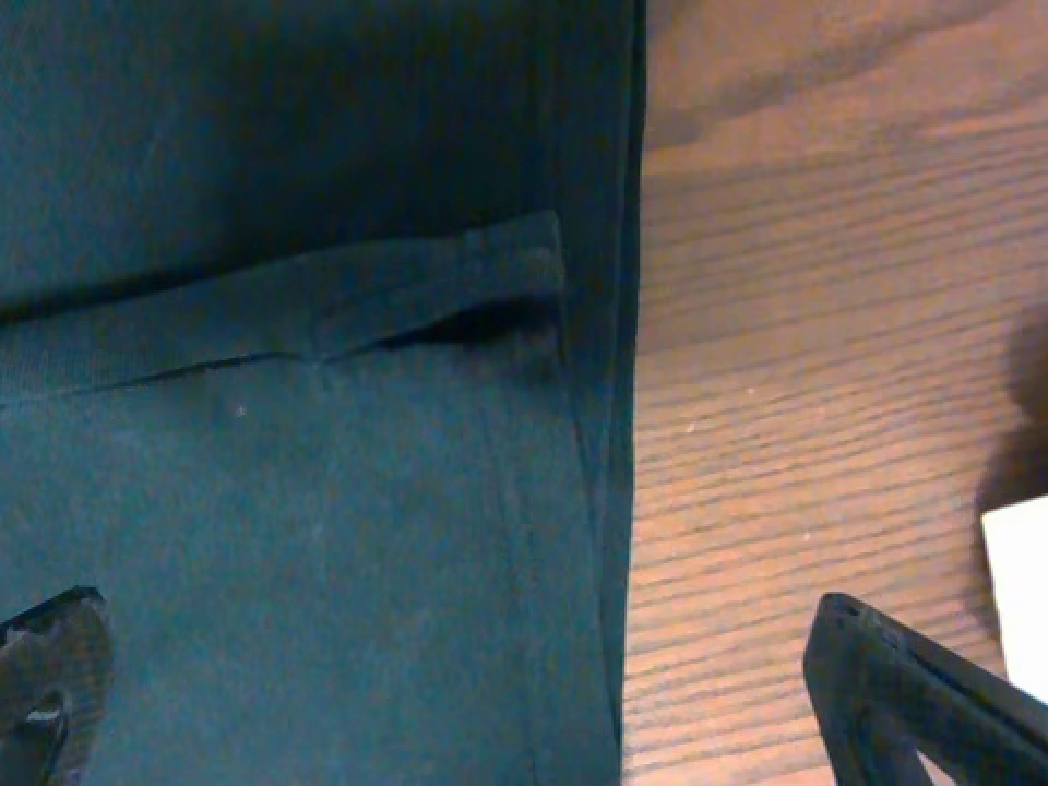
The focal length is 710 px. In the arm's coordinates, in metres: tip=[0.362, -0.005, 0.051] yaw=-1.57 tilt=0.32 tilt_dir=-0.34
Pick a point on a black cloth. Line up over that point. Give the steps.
Black cloth: at (49, 160)
Spot straight below the gripper: (425, 514)
Gap right in the picture ≈ -0.074 m
Gap up in the picture ≈ 0.073 m
Picture right, in the arm's axes = (cos(yaw), sin(yaw)) = (cos(-1.57), sin(-1.57)) = (0.001, -1.000)
Picture up, in the arm's axes = (-sin(yaw), cos(yaw)) = (1.000, 0.001)
Move = gap right × picture right + gap up × picture up = -0.074 × (0.001, -1.000) + 0.073 × (1.000, 0.001) = (0.073, 0.074) m
Target = tip + move = (0.362, -0.005) + (0.073, 0.074) = (0.435, 0.069) m
Distance to move = √(0.073² + 0.074²) = 0.104 m
Lined up to begin with (within 0.02 m)? 0.104 ≥ 0.02, so no
